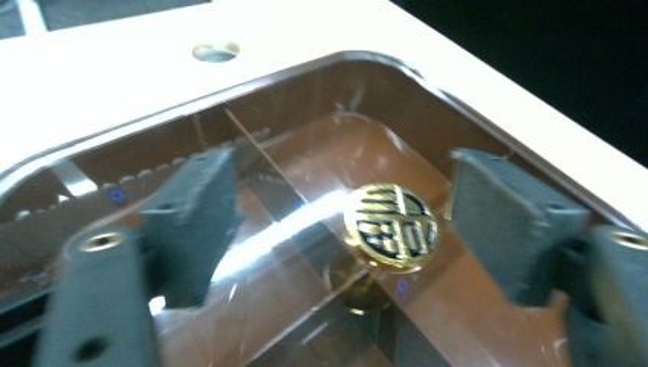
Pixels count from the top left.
Of pixel (171, 271) and pixel (239, 71), the lower depth value goes to pixel (171, 271).
The camera depth at pixel (488, 352) is eighteen centimetres.
The direct distance between pixel (333, 26) and pixel (488, 352) works out to thirty-four centimetres.
As the crow flies, pixel (171, 271) to pixel (239, 71) is twenty-six centimetres.
Pixel (333, 26) lies at roughly thirty-eight centimetres from the camera.
The distance from the camera to pixel (303, 159) is twenty-four centimetres.
Along the camera's viewing axis, pixel (483, 286) is twenty centimetres out.
